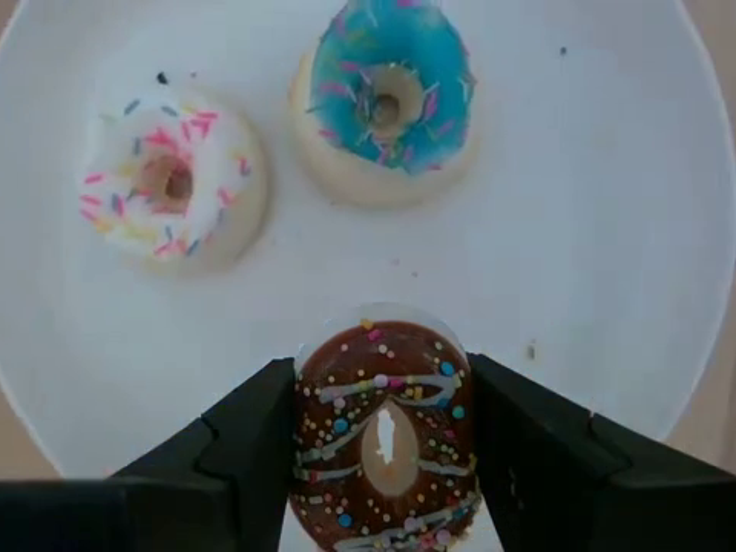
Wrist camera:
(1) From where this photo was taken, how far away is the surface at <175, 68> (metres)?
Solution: 0.138 metres
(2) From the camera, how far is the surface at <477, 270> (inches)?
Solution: 5.8 inches
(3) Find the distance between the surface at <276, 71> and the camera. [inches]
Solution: 5.5 inches
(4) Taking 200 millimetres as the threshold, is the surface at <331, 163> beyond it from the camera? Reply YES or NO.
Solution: NO
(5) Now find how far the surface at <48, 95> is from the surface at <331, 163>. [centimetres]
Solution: 8.0 centimetres
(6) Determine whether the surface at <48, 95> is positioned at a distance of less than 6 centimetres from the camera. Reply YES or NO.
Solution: NO
